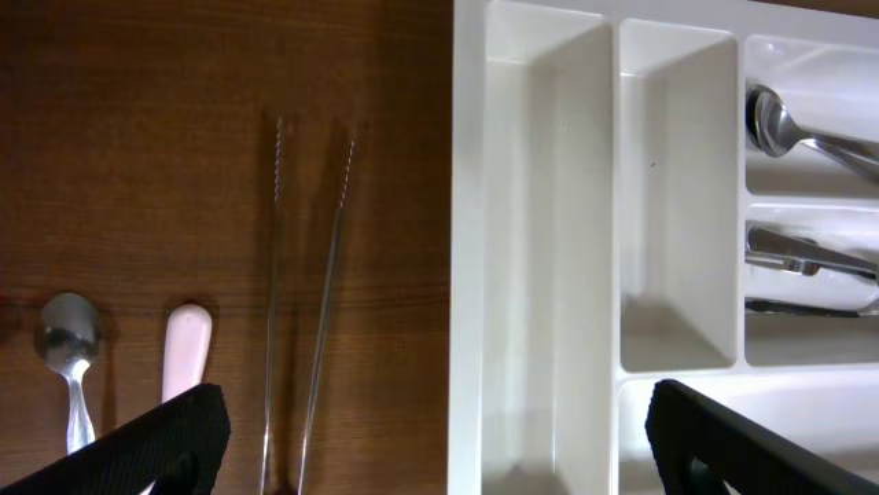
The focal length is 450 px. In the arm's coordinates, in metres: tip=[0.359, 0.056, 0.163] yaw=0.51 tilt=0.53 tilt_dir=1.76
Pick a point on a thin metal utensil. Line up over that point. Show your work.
Thin metal utensil: at (339, 211)
Going straight down, the gripper lands at: (386, 318)
Gap right in the picture ≈ -0.028 m
Gap up in the picture ≈ 0.063 m
Picture right, in the arm's axes = (cos(yaw), sin(yaw)) = (cos(0.51), sin(0.51)) = (0.873, 0.488)
Picture up, in the arm's axes = (-sin(yaw), cos(yaw)) = (-0.488, 0.873)
Move = gap right × picture right + gap up × picture up = -0.028 × (0.873, 0.488) + 0.063 × (-0.488, 0.873) = (-0.055, 0.041) m
Target = tip + move = (0.359, 0.056) + (-0.055, 0.041) = (0.304, 0.097) m
Distance to move = √((-0.055)² + 0.041²) = 0.069 m
Lined up already (within 0.02 m)? 0.069 ≥ 0.02, so no
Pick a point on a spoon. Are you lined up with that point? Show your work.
Spoon: at (69, 337)
Going straight down, the gripper lands at: (386, 318)
Gap right in the picture ≈ -0.164 m
Gap up in the picture ≈ -0.008 m
Picture right, in the arm's axes = (cos(yaw), sin(yaw)) = (cos(0.51), sin(0.51)) = (0.873, 0.488)
Picture up, in the arm's axes = (-sin(yaw), cos(yaw)) = (-0.488, 0.873)
Move = gap right × picture right + gap up × picture up = -0.164 × (0.873, 0.488) + (-0.008) × (-0.488, 0.873) = (-0.139, -0.087) m
Target = tip + move = (0.359, 0.056) + (-0.139, -0.087) = (0.220, -0.031) m
Distance to move = √((-0.139)² + (-0.087)²) = 0.164 m
Lined up (within 0.02 m)? 0.164 ≥ 0.02, so no
